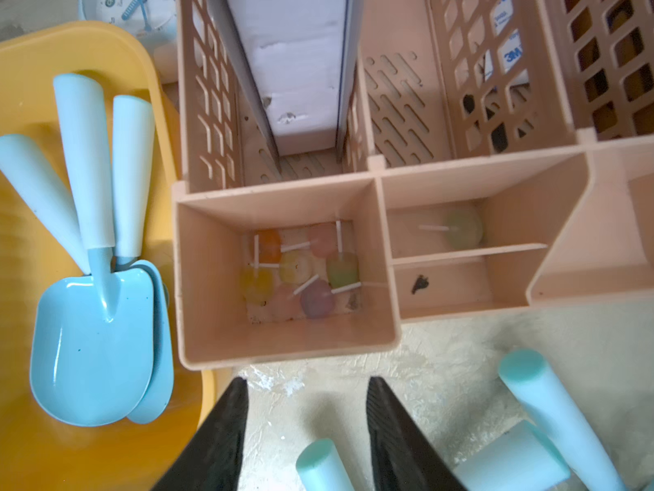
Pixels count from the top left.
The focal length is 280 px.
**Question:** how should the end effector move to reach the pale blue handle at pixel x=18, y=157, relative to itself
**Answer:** Left 194mm, up 54mm, forward 124mm

